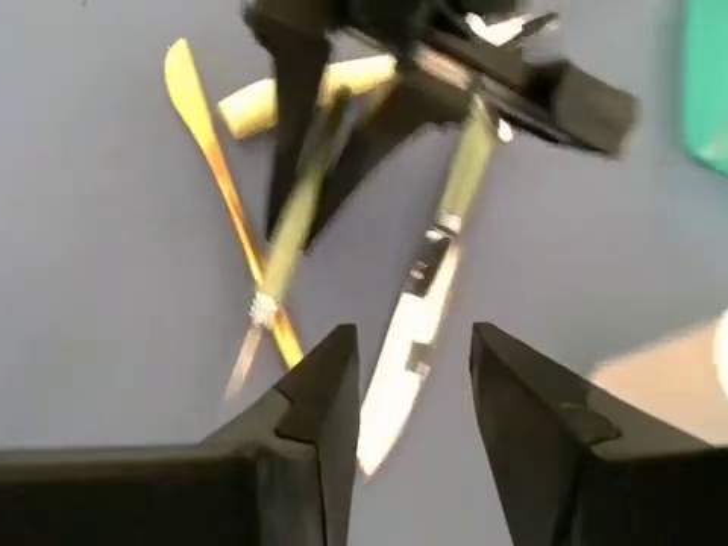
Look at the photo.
how far between the point at (443, 367) and the point at (514, 207)
I need it in cm. Digits only. 9.8
Find the depth of the point at (514, 207). I need it in cm. Digits only. 26.1
What depth does the camera see the point at (716, 396) at (cm)? Digits only. 15.6
Tell me whether the point at (291, 440) is closer to the camera than the point at (203, 392). yes
what depth is the point at (26, 328) at
I need it in cm. Digits only. 18.5
